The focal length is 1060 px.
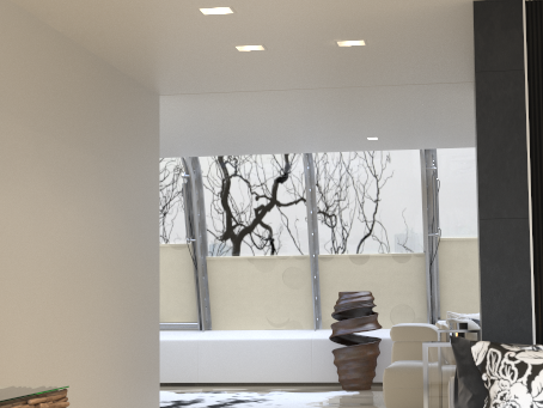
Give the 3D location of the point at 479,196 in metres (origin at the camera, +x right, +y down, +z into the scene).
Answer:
(1.22, -0.04, 6.19)

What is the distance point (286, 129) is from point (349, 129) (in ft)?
2.18

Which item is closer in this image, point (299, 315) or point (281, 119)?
point (281, 119)

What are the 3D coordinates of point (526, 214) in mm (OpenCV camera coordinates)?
(1490, 63, 6122)

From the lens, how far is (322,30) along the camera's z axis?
6.99 m

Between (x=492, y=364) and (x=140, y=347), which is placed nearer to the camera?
(x=492, y=364)

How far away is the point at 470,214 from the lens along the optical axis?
543 inches

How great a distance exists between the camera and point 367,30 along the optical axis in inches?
275

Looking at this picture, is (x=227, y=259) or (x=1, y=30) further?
(x=227, y=259)

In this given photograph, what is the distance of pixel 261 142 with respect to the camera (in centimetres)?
1198

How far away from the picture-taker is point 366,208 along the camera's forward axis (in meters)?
14.0

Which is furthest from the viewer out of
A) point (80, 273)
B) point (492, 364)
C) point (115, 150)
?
point (115, 150)

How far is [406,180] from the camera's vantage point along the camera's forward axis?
1387 centimetres

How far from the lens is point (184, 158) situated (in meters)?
13.8

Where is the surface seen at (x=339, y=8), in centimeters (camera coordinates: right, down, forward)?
(41, -119, 647)

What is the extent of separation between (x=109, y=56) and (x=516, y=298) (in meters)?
3.46

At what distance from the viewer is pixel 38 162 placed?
21.7 ft

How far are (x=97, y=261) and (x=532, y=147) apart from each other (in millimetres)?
3196

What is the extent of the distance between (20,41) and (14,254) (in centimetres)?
127

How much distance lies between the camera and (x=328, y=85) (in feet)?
28.8

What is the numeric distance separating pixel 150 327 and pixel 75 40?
103 inches

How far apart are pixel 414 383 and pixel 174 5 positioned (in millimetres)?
5234

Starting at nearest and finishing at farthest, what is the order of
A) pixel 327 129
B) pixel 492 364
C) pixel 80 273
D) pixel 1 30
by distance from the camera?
pixel 492 364 → pixel 1 30 → pixel 80 273 → pixel 327 129
